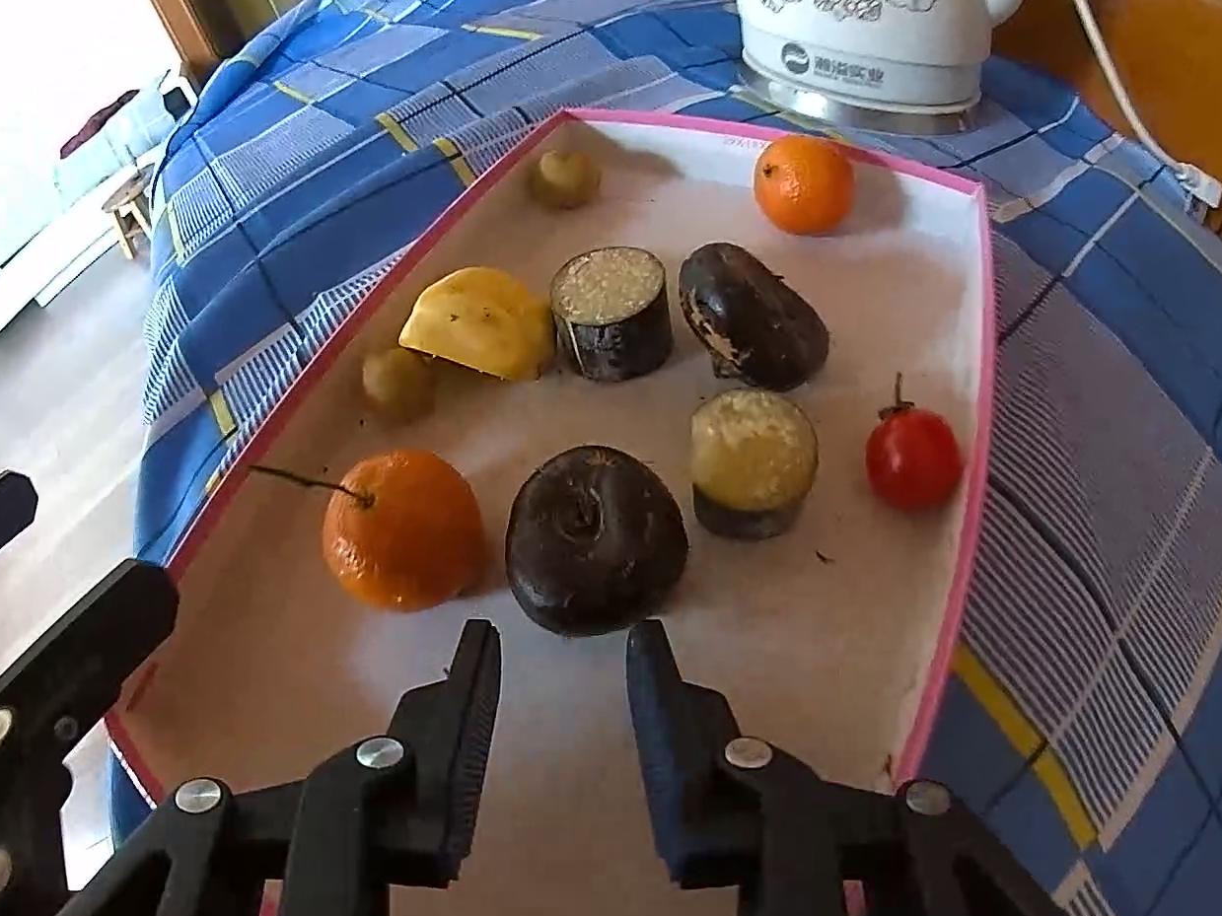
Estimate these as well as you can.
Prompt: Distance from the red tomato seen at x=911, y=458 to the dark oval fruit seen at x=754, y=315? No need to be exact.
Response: The red tomato lies at a distance from the dark oval fruit seen at x=754, y=315 of about 54 mm.

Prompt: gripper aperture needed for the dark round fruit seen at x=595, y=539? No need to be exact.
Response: Width-wise, the dark round fruit seen at x=595, y=539 comes in at 42 mm.

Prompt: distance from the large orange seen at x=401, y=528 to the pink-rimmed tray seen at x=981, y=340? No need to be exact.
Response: The vector from the large orange to the pink-rimmed tray has a length of 161 mm.

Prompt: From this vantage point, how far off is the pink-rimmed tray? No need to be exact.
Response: The z-distance from the camera to the pink-rimmed tray is 136 mm.

